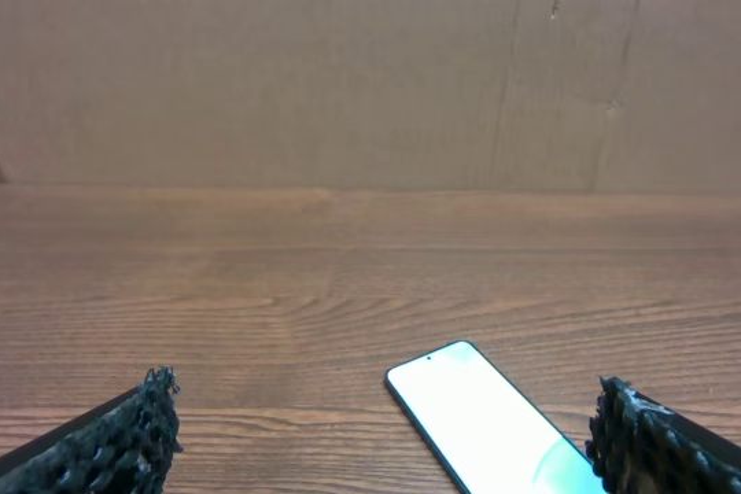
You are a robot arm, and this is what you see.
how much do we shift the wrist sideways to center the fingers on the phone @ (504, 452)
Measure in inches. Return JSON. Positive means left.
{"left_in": -2.7}
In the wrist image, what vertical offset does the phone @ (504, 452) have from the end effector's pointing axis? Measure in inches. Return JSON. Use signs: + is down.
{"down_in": 6.1}
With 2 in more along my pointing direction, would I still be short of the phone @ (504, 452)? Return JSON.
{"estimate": true}
